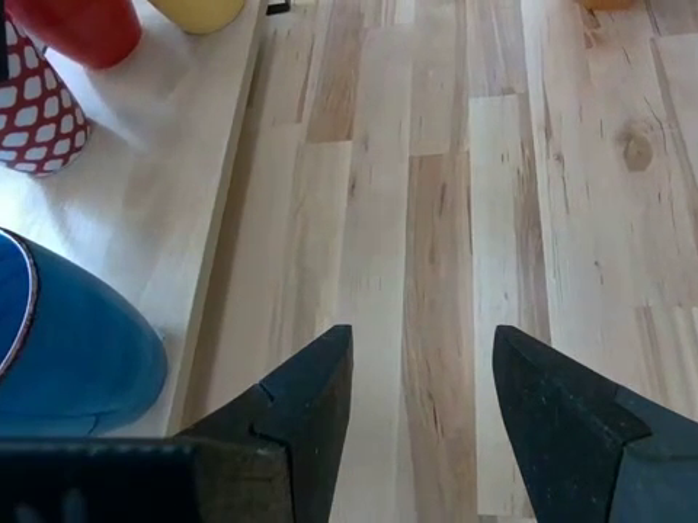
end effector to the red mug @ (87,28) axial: 28.1 centimetres
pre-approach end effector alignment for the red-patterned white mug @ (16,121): left 24.5 centimetres, then up 4.1 centimetres
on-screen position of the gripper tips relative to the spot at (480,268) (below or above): below
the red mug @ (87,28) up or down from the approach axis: up
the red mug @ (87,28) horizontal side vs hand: left
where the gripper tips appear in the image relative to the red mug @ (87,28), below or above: below
